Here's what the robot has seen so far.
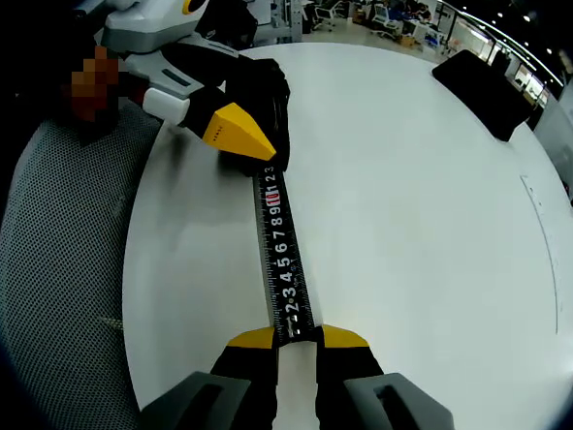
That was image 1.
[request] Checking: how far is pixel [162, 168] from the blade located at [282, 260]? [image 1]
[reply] 17.0 centimetres
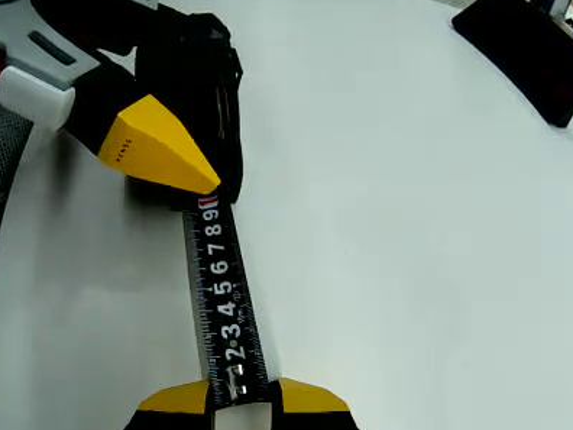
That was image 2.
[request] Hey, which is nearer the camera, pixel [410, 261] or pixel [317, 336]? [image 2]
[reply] pixel [317, 336]
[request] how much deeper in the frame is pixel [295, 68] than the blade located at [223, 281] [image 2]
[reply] 10.1 centimetres
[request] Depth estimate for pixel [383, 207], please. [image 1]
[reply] 15.4 centimetres
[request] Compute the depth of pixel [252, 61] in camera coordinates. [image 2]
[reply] 22.2 centimetres
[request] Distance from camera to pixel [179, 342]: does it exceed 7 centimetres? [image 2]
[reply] yep
